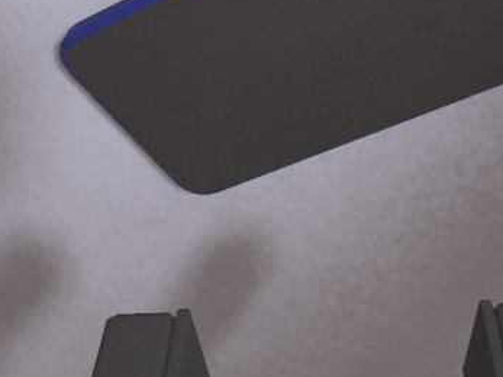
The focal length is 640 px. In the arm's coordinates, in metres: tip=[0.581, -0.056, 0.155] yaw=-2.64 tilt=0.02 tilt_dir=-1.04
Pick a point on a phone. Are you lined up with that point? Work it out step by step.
Phone: at (367, 5)
Going straight down, the gripper lands at: (328, 40)
Gap right in the image ≈ 0.012 m
Gap up in the image ≈ 0.012 m
Image right, in the arm's axes = (cos(yaw), sin(yaw)) = (cos(-2.64), sin(-2.64)) = (-0.877, -0.481)
Image up, in the arm's axes = (-sin(yaw), cos(yaw)) = (0.481, -0.877)
Move = gap right × image right + gap up × image up = 0.012 × (-0.877, -0.481) + 0.012 × (0.481, -0.877) = (-0.005, -0.016) m
Goal = tip + move = (0.581, -0.056) + (-0.005, -0.016) = (0.576, -0.072) m
Length of the move = √((-0.005)² + (-0.016)²) = 0.017 m
Lined up (within 0.02 m)? 0.017 < 0.02, so yes
